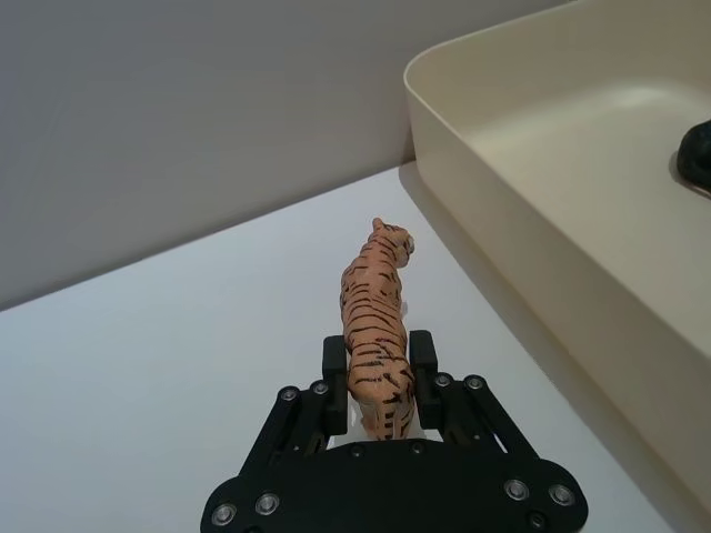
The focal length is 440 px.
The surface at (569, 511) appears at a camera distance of ten centimetres.
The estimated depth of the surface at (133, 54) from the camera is twenty-three centimetres.
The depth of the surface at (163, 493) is nineteen centimetres.
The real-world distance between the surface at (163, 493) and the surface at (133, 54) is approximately twenty-one centimetres.
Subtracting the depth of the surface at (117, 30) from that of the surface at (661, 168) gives eight centimetres.
